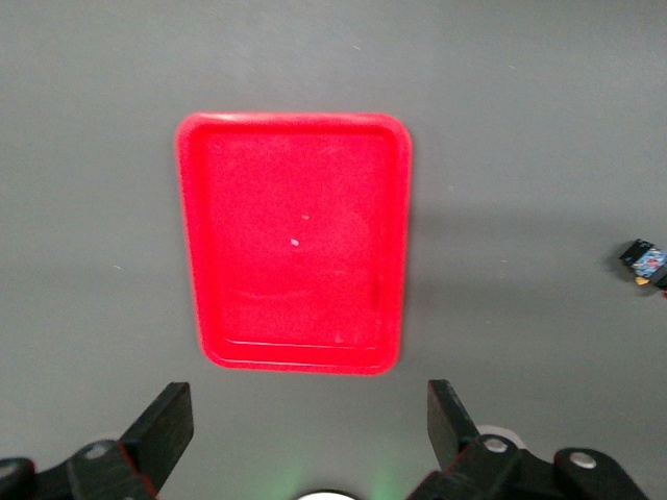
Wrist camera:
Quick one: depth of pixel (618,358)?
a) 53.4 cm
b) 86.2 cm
a
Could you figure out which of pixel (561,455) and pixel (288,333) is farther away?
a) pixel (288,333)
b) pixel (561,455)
a
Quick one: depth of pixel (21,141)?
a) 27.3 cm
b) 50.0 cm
b
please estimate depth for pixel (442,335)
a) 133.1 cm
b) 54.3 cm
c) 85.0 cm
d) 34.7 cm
b
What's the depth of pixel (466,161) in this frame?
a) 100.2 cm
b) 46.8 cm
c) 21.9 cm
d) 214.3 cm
b
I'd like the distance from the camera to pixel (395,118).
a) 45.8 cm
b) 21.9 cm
a
